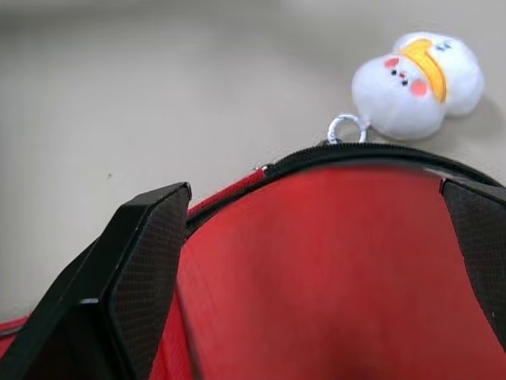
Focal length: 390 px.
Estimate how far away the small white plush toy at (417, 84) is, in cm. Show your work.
Real span ≈ 7.0 cm
Endpoints: (360, 118), (473, 53)
Apparent span = √((473 - 360)² + (118 - 53)²) = 130 px
Depth = focal length × real span / apparent span = 390 × 7.0 / 130 = 21.0 cm
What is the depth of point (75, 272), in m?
0.064
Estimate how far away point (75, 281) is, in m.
0.062
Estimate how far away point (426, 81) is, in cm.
20.3
